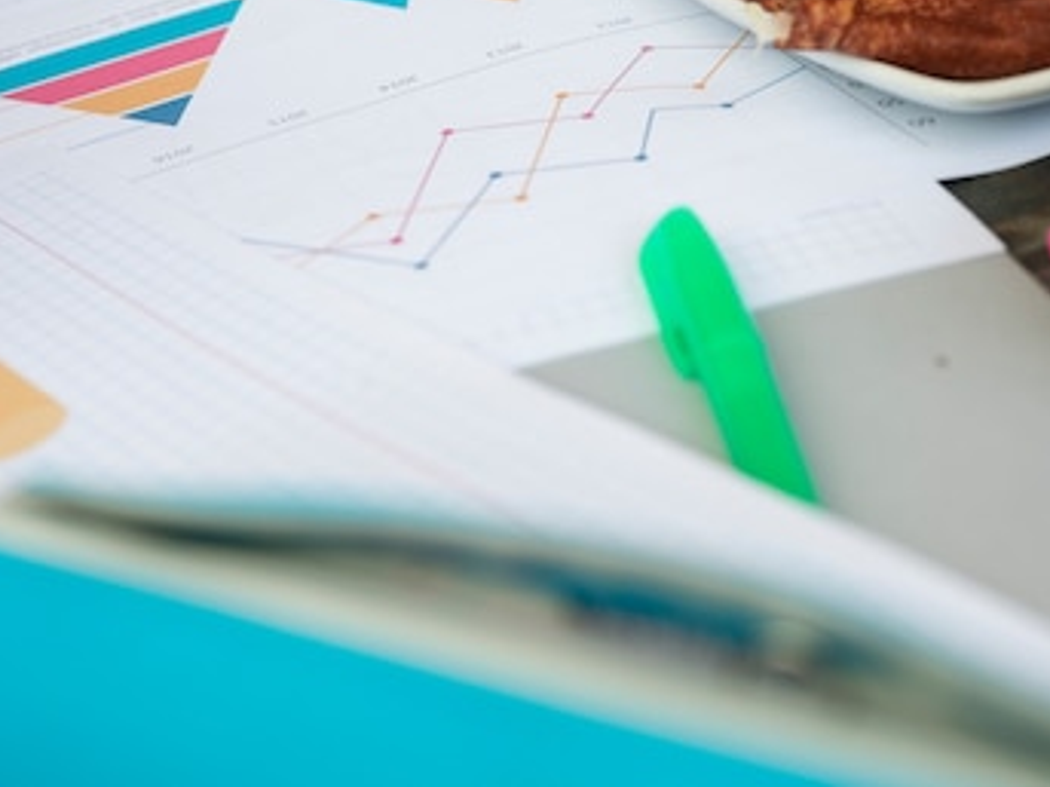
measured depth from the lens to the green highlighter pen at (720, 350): 23 in
